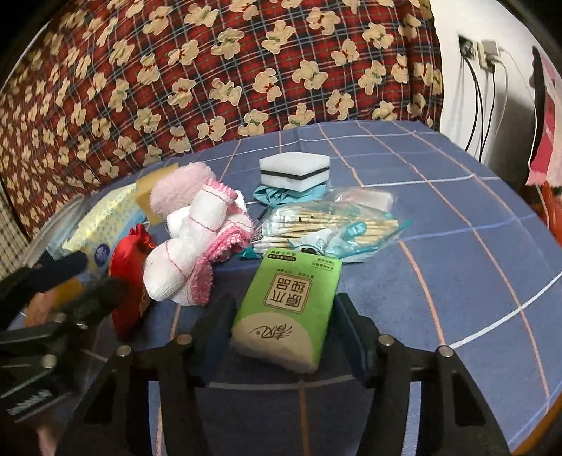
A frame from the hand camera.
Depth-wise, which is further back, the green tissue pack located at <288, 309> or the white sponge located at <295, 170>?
the white sponge
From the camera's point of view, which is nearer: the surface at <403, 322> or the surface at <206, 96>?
the surface at <403, 322>
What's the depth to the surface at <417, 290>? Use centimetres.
12.5 cm
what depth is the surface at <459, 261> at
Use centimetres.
13.0 cm
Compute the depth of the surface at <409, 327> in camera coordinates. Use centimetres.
10.9 cm
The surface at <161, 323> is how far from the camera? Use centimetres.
14.1 cm
